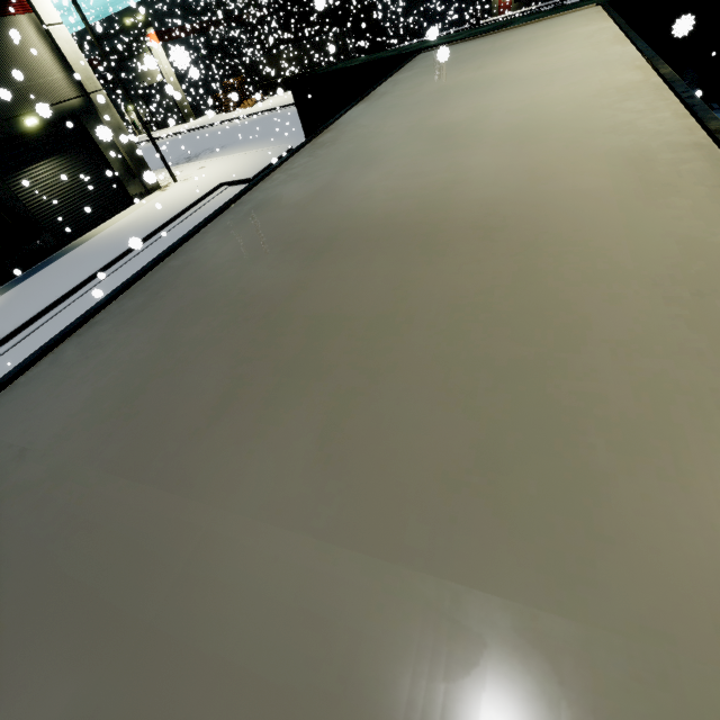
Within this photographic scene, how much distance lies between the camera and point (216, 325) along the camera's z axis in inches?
56.3

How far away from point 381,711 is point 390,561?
0.66 feet

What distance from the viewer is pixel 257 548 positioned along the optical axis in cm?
75

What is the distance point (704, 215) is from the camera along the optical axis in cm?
118

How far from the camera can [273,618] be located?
0.66 m

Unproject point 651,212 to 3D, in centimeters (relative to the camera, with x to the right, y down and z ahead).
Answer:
(102, -52, 126)

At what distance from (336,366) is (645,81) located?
112 inches

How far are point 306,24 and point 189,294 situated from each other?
194 ft

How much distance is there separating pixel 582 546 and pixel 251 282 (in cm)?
148

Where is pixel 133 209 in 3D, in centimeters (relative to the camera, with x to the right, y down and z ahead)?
(-1217, -806, 1933)

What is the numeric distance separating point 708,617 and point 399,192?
1935 mm

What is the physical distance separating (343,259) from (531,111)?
1.90 metres

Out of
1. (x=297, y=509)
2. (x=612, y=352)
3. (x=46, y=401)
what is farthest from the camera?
(x=46, y=401)

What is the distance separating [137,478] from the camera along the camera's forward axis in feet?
3.18

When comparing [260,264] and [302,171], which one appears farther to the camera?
[302,171]

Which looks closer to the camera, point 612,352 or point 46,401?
point 612,352

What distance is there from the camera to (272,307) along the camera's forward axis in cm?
142

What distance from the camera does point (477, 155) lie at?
2.06 meters

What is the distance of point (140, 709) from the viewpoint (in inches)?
23.9

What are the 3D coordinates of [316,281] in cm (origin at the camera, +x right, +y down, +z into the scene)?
(-18, -32, 148)

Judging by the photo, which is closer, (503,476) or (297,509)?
(503,476)

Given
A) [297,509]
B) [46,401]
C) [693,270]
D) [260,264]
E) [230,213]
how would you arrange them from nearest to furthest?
1. [297,509]
2. [693,270]
3. [46,401]
4. [260,264]
5. [230,213]

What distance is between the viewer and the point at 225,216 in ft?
7.84
